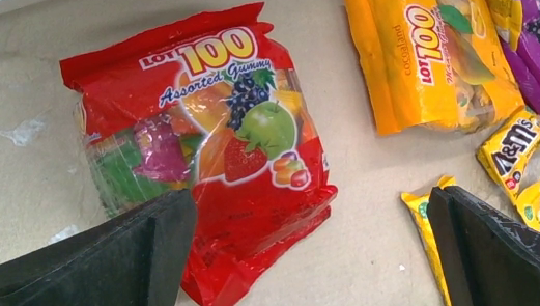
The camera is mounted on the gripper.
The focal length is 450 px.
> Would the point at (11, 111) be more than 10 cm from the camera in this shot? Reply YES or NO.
YES.
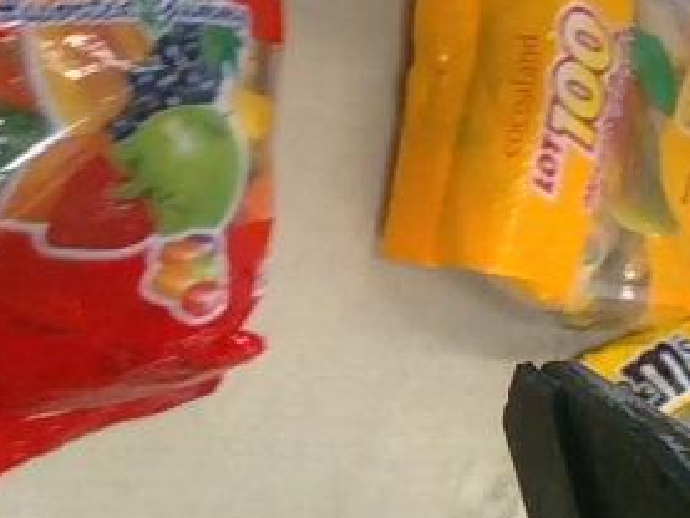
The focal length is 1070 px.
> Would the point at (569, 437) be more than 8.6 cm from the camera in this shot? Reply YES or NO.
YES.
